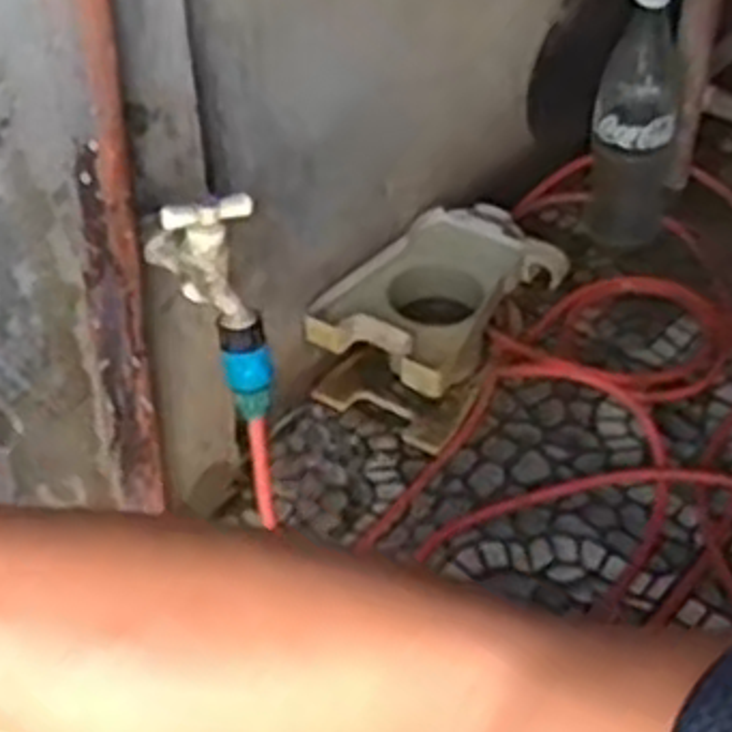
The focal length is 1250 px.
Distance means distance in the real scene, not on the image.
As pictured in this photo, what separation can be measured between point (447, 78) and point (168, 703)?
1.024 meters

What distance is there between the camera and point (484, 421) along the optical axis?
127.9 centimetres

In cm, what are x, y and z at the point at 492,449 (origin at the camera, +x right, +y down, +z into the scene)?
(12.2, 8.2, 124.9)

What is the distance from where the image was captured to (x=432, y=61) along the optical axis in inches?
48.71

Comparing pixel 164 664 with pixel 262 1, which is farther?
pixel 262 1

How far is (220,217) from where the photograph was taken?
2.636 feet

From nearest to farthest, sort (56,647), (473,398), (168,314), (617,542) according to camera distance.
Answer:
(56,647) → (168,314) → (617,542) → (473,398)

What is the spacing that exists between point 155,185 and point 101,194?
0.148 metres

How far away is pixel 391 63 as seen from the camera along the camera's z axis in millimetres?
1194

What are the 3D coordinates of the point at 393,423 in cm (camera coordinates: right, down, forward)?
(2.7, 5.9, 128.4)

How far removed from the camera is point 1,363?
86.4 cm

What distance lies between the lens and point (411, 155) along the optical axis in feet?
4.249

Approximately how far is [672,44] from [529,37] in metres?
0.144

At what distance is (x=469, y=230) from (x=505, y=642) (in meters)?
1.002

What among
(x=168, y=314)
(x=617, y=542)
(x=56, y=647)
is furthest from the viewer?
(x=617, y=542)

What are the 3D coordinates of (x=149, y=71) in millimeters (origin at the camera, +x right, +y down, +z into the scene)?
(-150, -205, 850)

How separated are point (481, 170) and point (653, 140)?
7.91 inches

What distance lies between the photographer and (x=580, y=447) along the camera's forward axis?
126.8cm

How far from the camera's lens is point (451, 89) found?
1.289m

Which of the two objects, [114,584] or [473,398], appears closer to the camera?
[114,584]

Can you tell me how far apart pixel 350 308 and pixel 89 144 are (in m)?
0.559

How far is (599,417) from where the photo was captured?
4.176 feet

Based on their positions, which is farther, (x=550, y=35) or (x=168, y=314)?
(x=550, y=35)
